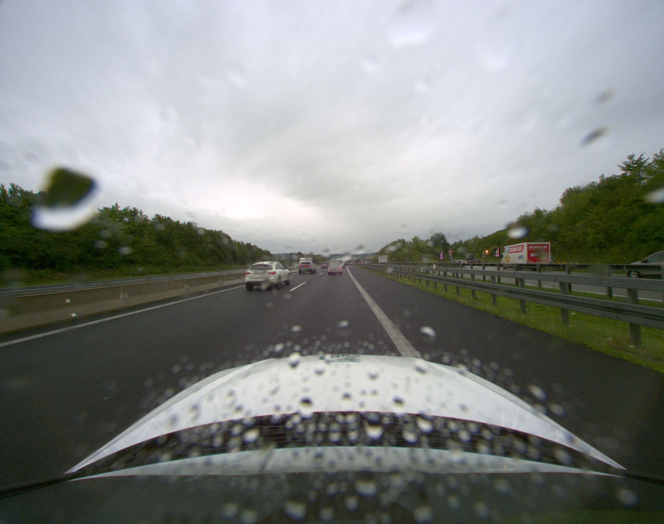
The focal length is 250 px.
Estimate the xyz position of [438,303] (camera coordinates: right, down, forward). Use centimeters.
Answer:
(364, 151, 889)

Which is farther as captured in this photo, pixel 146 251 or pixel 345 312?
pixel 146 251

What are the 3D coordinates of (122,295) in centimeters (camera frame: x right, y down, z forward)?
(-762, 123, 882)

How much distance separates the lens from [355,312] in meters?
7.55

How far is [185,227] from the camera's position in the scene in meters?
65.5

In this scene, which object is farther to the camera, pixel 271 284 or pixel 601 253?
pixel 601 253

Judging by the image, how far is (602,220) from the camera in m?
33.1

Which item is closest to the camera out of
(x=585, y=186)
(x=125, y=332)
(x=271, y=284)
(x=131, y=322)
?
(x=125, y=332)

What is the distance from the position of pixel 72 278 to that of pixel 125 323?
33.7 m

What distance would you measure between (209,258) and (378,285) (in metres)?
66.5

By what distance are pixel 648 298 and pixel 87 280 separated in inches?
1714

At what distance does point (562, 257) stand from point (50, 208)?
70827 mm

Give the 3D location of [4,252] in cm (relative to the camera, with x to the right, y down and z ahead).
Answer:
(-3288, -83, 2457)

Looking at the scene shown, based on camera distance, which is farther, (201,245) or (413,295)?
(201,245)

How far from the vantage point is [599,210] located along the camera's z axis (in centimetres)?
3268

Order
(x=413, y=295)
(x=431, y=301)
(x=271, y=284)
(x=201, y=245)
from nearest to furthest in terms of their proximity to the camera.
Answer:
(x=431, y=301)
(x=413, y=295)
(x=271, y=284)
(x=201, y=245)

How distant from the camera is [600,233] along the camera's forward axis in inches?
1196

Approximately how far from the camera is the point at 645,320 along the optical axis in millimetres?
3874

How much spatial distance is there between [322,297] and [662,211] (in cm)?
3379

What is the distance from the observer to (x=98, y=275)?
108ft

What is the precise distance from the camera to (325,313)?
7.37 m

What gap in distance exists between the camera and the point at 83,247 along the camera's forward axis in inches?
1287

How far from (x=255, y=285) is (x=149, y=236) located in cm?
4627
